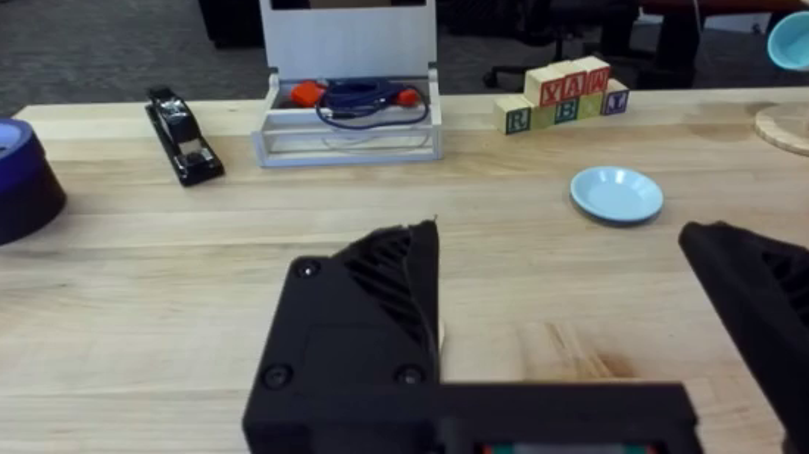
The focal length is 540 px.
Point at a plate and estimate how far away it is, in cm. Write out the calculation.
Position in the image: (615, 191)
Endpoints: (572, 188), (662, 199)
Size in the image = sqrt((662 - 572)^2 + (199 - 188)^2) = 91 px
Physical size: about 7.7 cm
Distance = focal length * physical size / size in the image = 540 * 7.7 / 91 = 45.7 cm
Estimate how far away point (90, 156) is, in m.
0.560
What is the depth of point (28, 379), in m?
0.342
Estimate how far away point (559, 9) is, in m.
2.057
